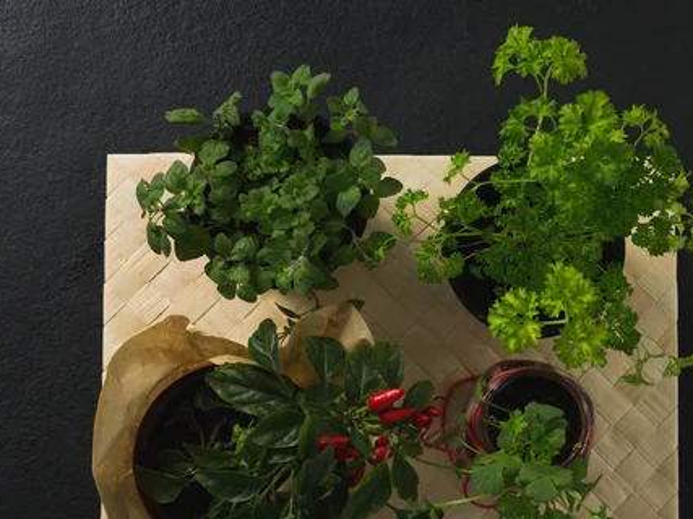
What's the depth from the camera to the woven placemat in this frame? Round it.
around 98 cm
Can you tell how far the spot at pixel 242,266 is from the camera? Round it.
around 88 cm
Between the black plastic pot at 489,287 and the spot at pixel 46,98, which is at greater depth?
the spot at pixel 46,98
